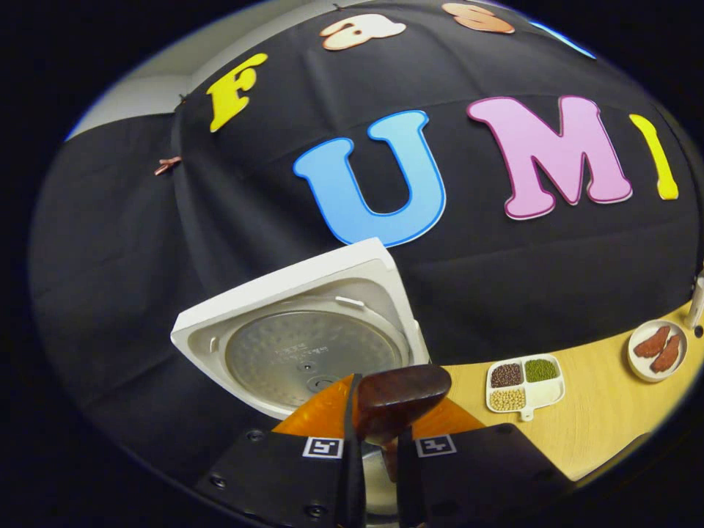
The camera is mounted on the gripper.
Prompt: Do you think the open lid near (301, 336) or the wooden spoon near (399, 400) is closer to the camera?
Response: wooden spoon

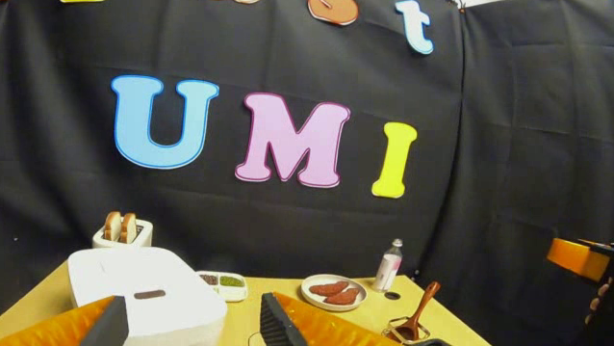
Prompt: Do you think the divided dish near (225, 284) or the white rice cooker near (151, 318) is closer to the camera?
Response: white rice cooker

